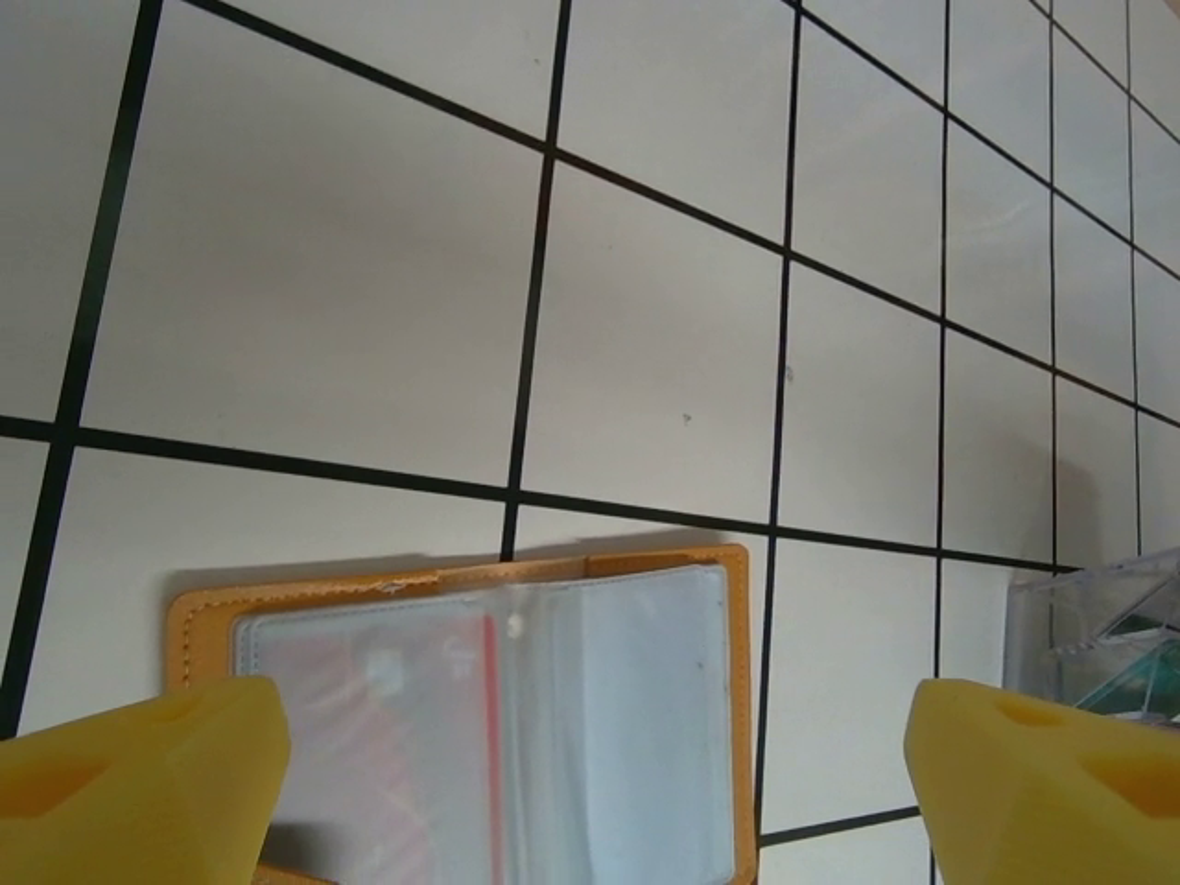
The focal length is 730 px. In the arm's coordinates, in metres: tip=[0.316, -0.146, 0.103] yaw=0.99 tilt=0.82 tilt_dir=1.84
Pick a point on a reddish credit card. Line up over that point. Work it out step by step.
Reddish credit card: at (397, 729)
Going straight down, the gripper lands at: (374, 637)
Error right in the picture ≈ 0.006 m
Error up in the picture ≈ -0.020 m
Picture right, in the arm's axes = (cos(yaw), sin(yaw)) = (cos(0.99), sin(0.99)) = (0.549, 0.836)
Picture up, in the arm's axes = (-sin(yaw), cos(yaw)) = (-0.836, 0.549)
Move = error right × picture right + error up × picture up = 0.006 × (0.549, 0.836) + (-0.020) × (-0.836, 0.549) = (0.020, -0.006) m
New position = tip + move = (0.316, -0.146) + (0.020, -0.006) = (0.336, -0.152) m
Distance to move = √(0.020² + (-0.006)²) = 0.021 m
Lined up before the move (within 0.02 m)? 0.021 ≥ 0.02, so no
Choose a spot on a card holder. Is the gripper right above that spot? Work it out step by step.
Card holder: at (738, 611)
Going straight down, the gripper lands at: (374, 637)
Error right in the picture ≈ 0.114 m
Error up in the picture ≈ -0.001 m
Picture right, in the arm's axes = (cos(yaw), sin(yaw)) = (cos(0.99), sin(0.99)) = (0.549, 0.836)
Picture up, in the arm's axes = (-sin(yaw), cos(yaw)) = (-0.836, 0.549)
Move = error right × picture right + error up × picture up = 0.114 × (0.549, 0.836) + (-0.001) × (-0.836, 0.549) = (0.063, 0.095) m
New position = tip + move = (0.316, -0.146) + (0.063, 0.095) = (0.379, -0.051) m
Distance to move = √(0.063² + 0.095²) = 0.114 m
Lined up (within 0.02 m)? 0.114 ≥ 0.02, so no
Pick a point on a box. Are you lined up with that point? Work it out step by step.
Box: at (1107, 618)
Going straight down, the gripper lands at: (374, 637)
Error right in the picture ≈ 0.300 m
Error up in the picture ≈ -0.012 m (as if seen from straight overhead; perspective puts the point's pixel above the landing spot)
Picture right, in the arm's axes = (cos(yaw), sin(yaw)) = (cos(0.99), sin(0.99)) = (0.549, 0.836)
Picture up, in the arm's axes = (-sin(yaw), cos(yaw)) = (-0.836, 0.549)
Move = error right × picture right + error up × picture up = 0.300 × (0.549, 0.836) + (-0.012) × (-0.836, 0.549) = (0.175, 0.244) m
New position = tip + move = (0.316, -0.146) + (0.175, 0.244) = (0.491, 0.098) m
Distance to move = √(0.175² + 0.244²) = 0.300 m
Lined up (within 0.02 m)? 0.300 ≥ 0.02, so no
